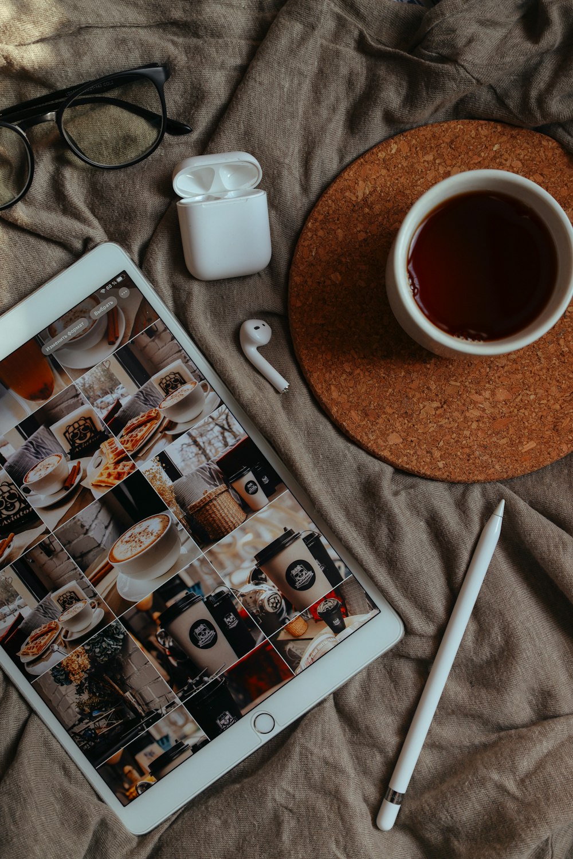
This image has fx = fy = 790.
Q1. How long is the white stylus pen @ 440,671 at its longest point in m? Number only.
A1. 0.17

Q2. I need the width of the eyeglasses lens @ 115,121. Report lengths in m. Number only.
A2. 0.05

Q3. What's the 3D distance the eyeglasses lens @ 115,121 to the white stylus pen @ 440,671 in m? Number only.
A3. 0.32

Q4. How far into the scene is the white stylus pen @ 440,671, counting from the camera in m? Number only.
A4. 0.39

Q5. is the white stylus pen @ 440,671 thinner than 0.02 metres across
Reply YES or NO.
A5. YES

